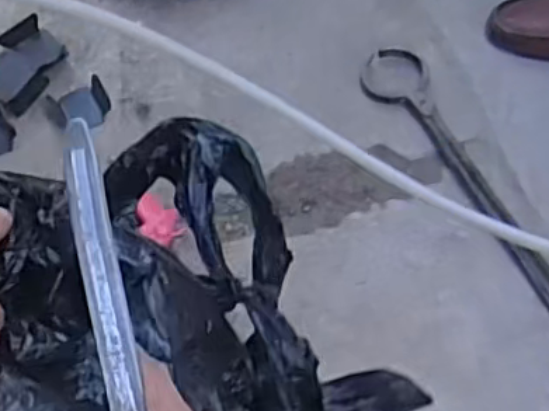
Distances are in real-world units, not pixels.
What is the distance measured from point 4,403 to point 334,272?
0.53 meters

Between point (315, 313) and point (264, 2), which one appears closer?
point (315, 313)

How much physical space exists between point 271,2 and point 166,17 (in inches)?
5.96

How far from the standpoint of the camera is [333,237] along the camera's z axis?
970 millimetres

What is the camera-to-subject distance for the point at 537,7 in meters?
1.12

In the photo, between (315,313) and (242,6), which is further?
(242,6)

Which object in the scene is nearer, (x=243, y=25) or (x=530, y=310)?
(x=530, y=310)

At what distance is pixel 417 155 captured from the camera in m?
1.03

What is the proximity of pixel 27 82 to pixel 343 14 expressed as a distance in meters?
0.44

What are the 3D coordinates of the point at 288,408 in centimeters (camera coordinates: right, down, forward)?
(0.9, 13.6, 54.9)

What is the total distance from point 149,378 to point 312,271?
57.0 centimetres

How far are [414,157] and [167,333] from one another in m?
0.60

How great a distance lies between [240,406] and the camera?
55.7 cm

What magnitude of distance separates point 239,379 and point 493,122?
0.63 metres

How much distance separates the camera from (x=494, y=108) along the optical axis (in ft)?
3.50

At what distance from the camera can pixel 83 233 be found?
1.268ft

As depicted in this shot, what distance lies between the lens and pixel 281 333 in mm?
567

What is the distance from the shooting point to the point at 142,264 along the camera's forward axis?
507mm

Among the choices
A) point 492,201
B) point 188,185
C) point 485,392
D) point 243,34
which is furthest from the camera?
point 243,34

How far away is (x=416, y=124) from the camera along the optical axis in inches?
41.02

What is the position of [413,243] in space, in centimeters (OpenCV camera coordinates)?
(16.4, 4.4, 96.2)

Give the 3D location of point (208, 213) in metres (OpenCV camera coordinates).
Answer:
(-0.047, 0.006, 0.572)

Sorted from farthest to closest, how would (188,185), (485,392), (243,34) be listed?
(243,34) → (485,392) → (188,185)
